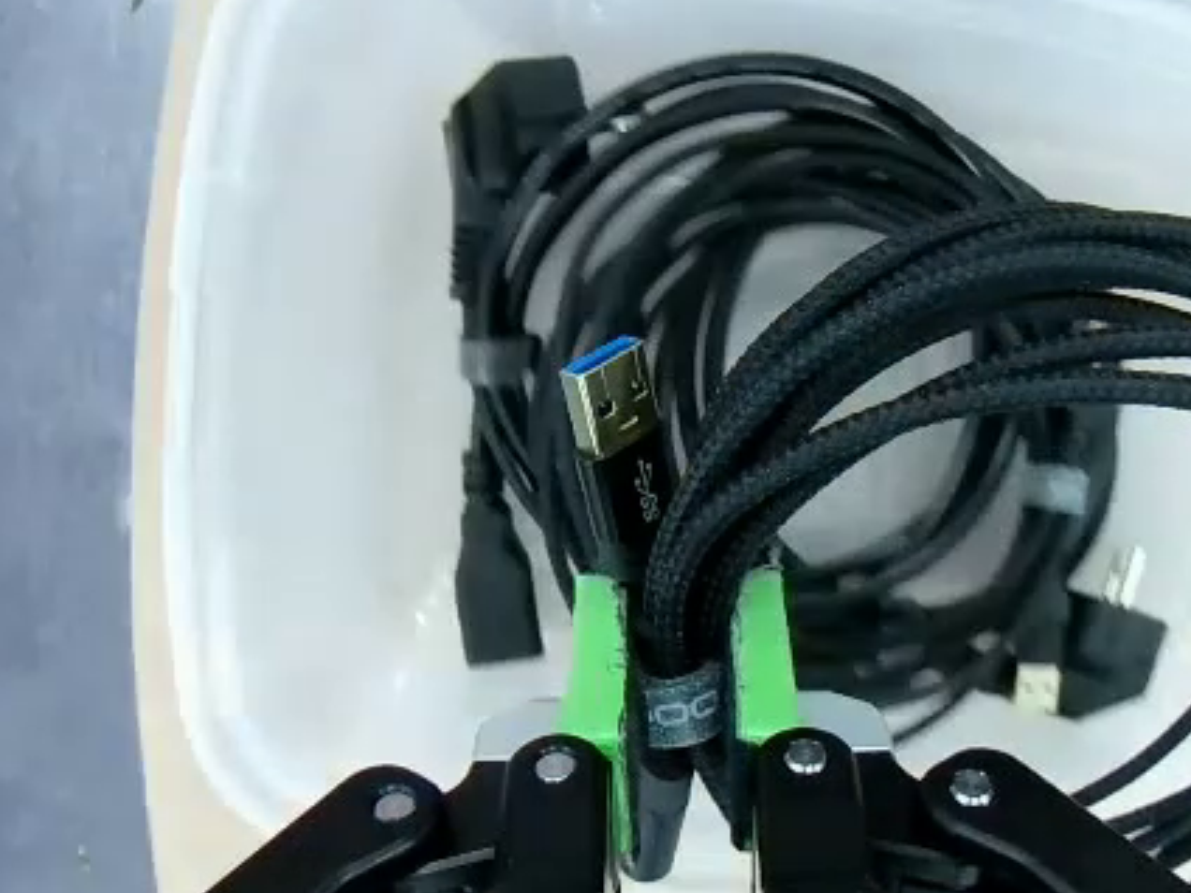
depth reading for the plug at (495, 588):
277 mm
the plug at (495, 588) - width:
19 mm
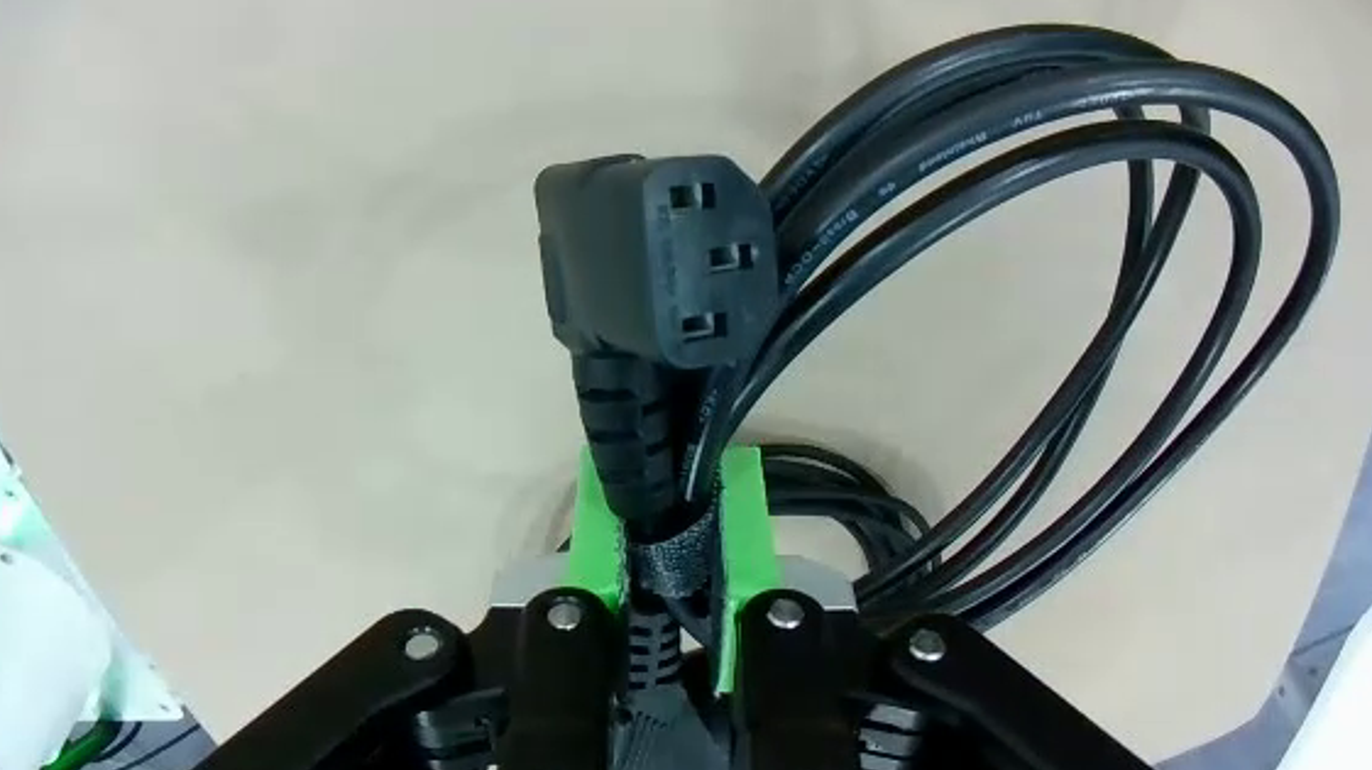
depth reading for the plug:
93 mm
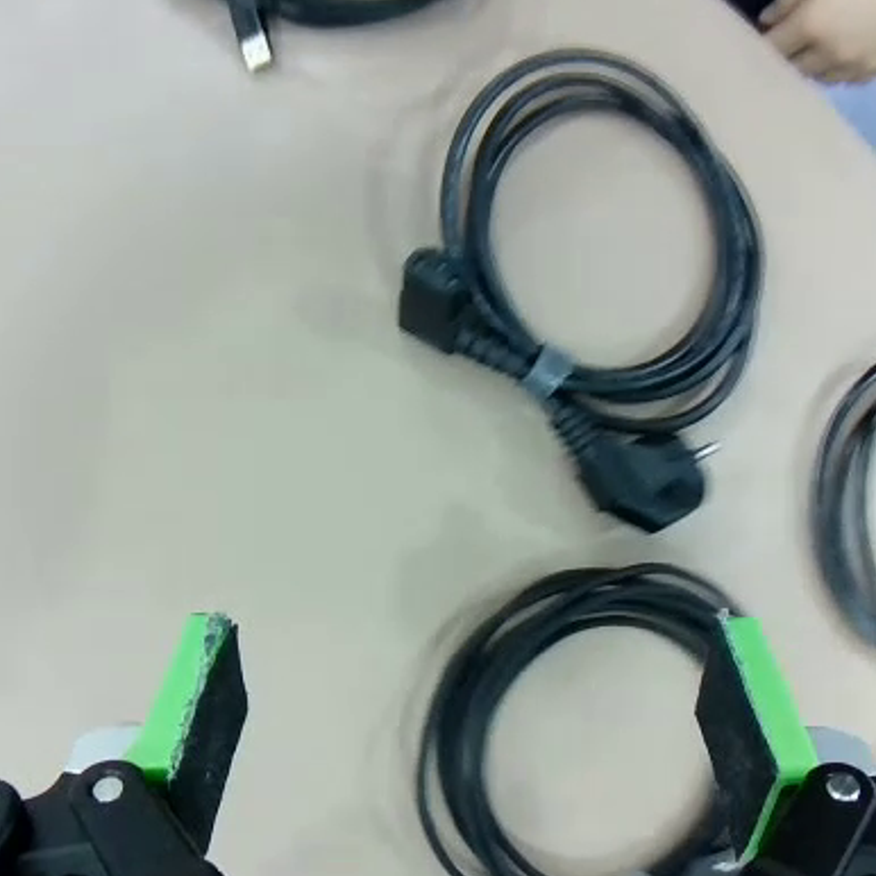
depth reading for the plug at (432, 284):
280 mm
